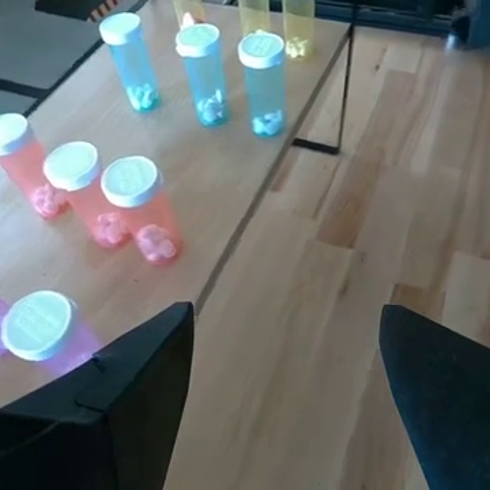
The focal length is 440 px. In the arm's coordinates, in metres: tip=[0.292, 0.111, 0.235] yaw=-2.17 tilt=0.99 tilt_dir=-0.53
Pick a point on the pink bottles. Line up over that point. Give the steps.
Pink bottles: pixel (144, 218)
Going straight down, the gripper lands at: (308, 483)
Error right in the image ≈ -0.070 m
Error up in the image ≈ 0.089 m
Image right, in the arm's axes = (cos(yaw), sin(yaw)) = (cos(-2.17), sin(-2.17)) = (-0.564, -0.826)
Image up, in the arm's axes = (-sin(yaw), cos(yaw)) = (0.826, -0.564)
Move = error right × image right + error up × image up = -0.070 × (-0.564, -0.826) + 0.089 × (0.826, -0.564) = (0.113, 0.008) m
New position = tip + move = (0.292, 0.111) + (0.113, 0.008) = (0.405, 0.119) m
Length of the move = √(0.113² + 0.008²) = 0.113 m
Lined up before the move (within 0.02 m)? 0.113 ≥ 0.02, so no
